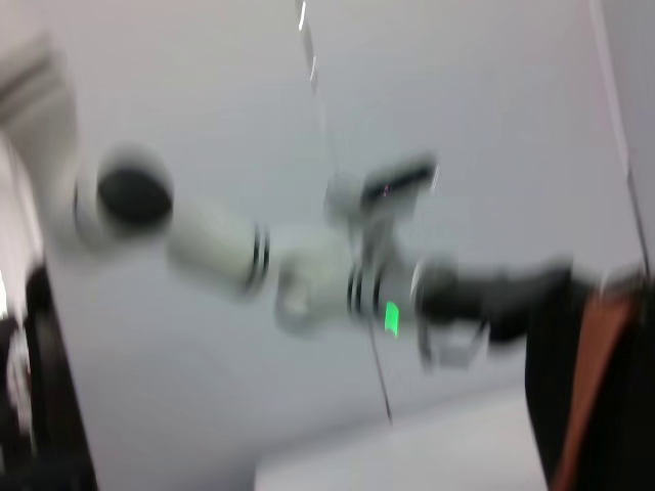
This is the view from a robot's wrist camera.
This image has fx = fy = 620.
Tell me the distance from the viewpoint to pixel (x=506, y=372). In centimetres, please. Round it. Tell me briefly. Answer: Pixel (x=506, y=372) lies at roughly 87 centimetres from the camera.
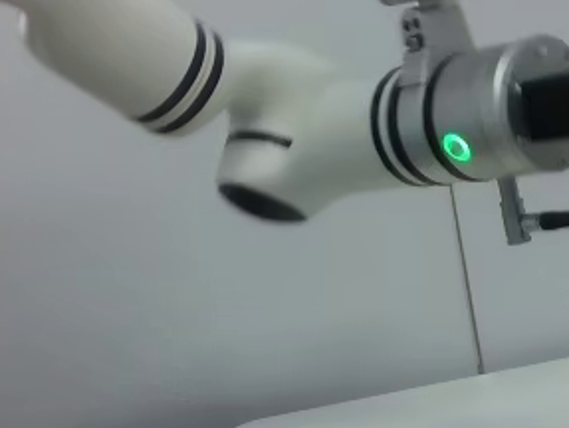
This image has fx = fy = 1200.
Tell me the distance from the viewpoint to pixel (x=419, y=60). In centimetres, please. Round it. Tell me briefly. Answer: Pixel (x=419, y=60) lies at roughly 51 centimetres from the camera.
